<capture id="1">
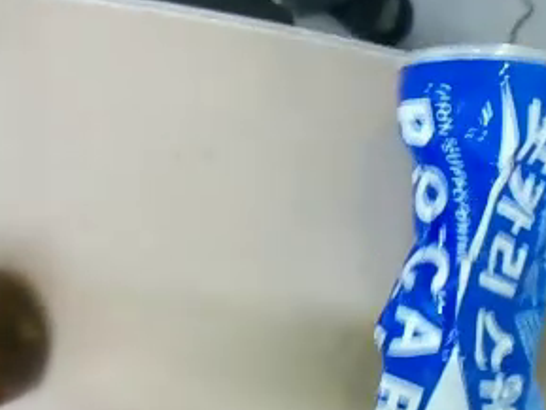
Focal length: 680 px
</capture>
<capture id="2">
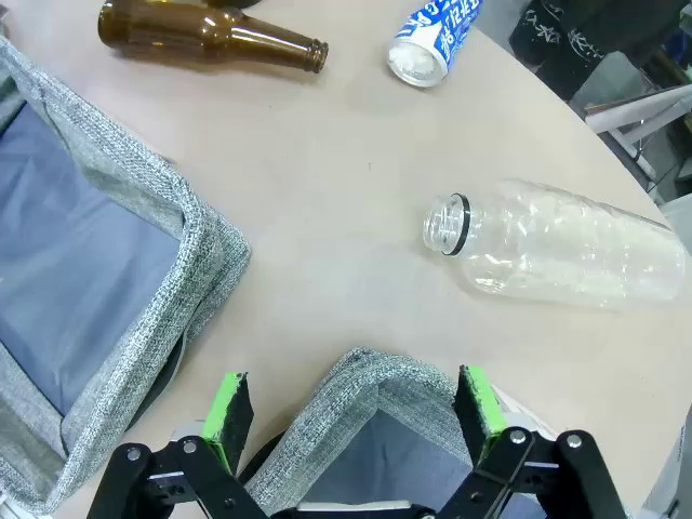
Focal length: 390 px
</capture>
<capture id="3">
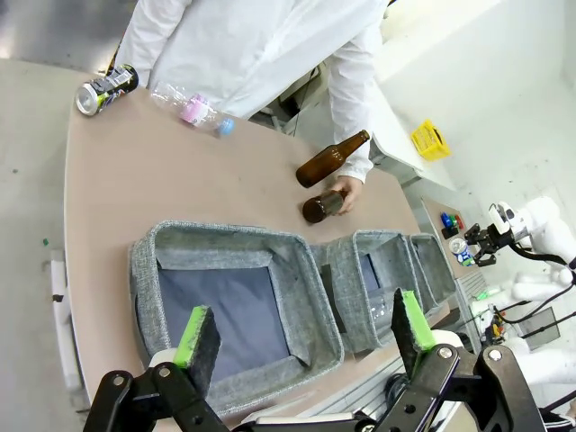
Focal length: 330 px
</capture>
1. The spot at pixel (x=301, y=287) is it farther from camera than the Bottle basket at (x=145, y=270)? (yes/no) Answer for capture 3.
yes
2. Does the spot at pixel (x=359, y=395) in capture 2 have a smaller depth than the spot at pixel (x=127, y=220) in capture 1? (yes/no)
yes
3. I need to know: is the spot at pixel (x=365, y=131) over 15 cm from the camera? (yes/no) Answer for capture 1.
yes
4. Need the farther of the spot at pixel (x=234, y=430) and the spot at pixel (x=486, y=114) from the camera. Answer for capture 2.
the spot at pixel (x=486, y=114)
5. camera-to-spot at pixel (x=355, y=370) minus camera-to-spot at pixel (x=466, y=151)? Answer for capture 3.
-247.0 cm
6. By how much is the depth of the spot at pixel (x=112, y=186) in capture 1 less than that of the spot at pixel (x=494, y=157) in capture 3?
263.9 cm
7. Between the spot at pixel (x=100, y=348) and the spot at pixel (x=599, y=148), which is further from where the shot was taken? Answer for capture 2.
the spot at pixel (x=599, y=148)
